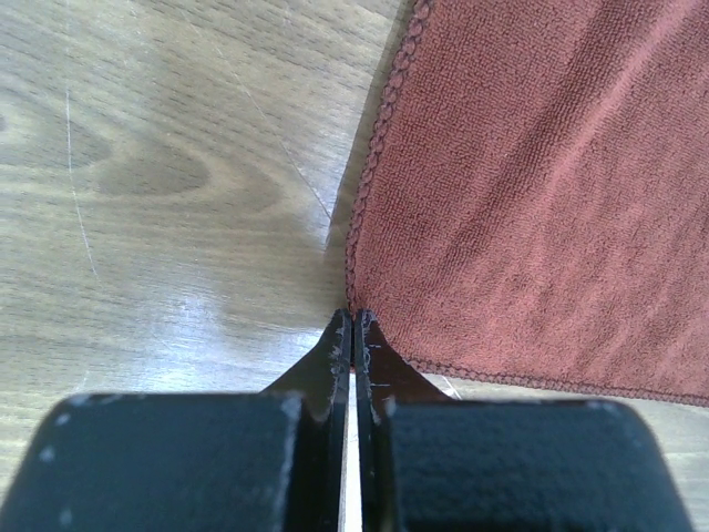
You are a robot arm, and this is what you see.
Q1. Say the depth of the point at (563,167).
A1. 0.149 m

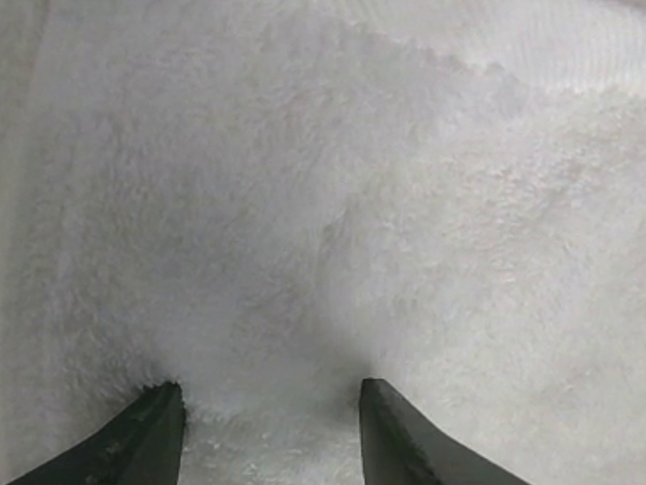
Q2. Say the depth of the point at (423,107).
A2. 0.139 m

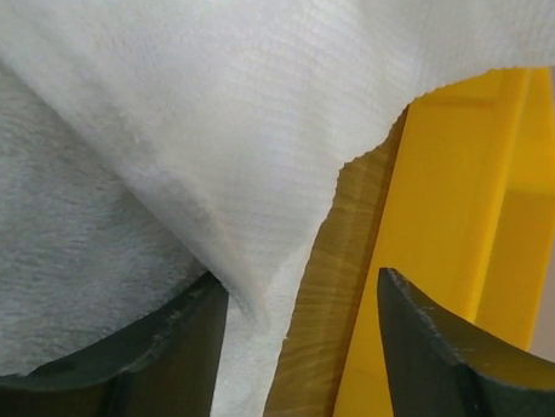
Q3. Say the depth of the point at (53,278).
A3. 0.111 m

